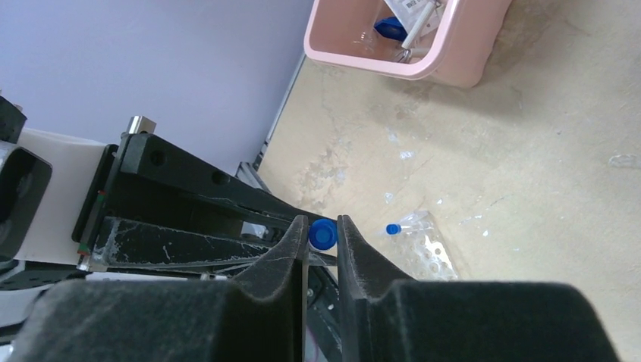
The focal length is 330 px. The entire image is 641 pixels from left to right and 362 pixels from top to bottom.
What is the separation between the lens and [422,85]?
47.4cm

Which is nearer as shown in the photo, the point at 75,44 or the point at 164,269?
the point at 164,269

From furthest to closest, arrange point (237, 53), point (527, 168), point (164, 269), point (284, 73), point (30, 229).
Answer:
point (284, 73) → point (237, 53) → point (527, 168) → point (164, 269) → point (30, 229)

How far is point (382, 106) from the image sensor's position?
523 mm

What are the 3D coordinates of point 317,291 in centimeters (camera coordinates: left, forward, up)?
(0.5, 58.7, -19.8)

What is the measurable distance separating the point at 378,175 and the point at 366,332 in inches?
18.82

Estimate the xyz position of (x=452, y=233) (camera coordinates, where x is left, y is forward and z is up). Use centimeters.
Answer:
(-17.3, 42.6, -6.9)

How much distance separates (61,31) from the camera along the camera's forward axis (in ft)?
1.662

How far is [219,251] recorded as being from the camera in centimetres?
17.2

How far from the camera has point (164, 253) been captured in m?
0.158

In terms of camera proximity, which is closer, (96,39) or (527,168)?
(527,168)

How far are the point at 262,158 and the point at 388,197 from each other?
395mm

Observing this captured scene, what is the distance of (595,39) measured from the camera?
32.9cm

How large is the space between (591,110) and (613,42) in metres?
0.068

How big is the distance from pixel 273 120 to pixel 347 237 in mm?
722

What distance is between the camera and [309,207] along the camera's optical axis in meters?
0.641

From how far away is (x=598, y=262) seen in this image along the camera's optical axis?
31.4 centimetres

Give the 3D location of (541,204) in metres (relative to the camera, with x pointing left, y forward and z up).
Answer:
(-0.243, 0.354, -0.025)

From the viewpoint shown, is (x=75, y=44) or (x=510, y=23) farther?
(x=75, y=44)

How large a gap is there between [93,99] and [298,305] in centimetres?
65.6

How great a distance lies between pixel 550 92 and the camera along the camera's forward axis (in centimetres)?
35.5

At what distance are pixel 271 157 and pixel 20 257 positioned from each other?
2.017 feet

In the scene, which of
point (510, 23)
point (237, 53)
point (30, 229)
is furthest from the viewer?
point (237, 53)
